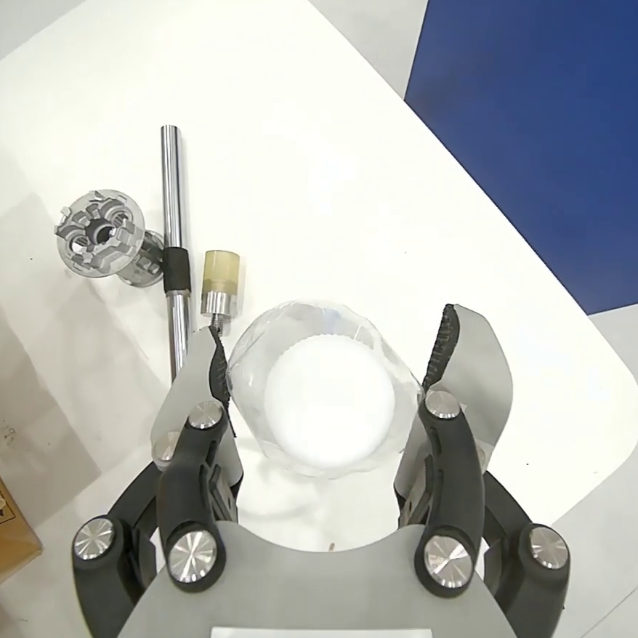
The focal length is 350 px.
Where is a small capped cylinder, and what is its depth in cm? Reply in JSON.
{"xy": [221, 285], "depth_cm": 24.1}
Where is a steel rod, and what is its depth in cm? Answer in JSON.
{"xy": [174, 238], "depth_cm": 25.8}
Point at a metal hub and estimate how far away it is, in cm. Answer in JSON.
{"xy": [104, 238], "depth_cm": 22.0}
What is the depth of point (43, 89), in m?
0.29
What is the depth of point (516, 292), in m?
0.26
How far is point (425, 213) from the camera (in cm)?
26.6
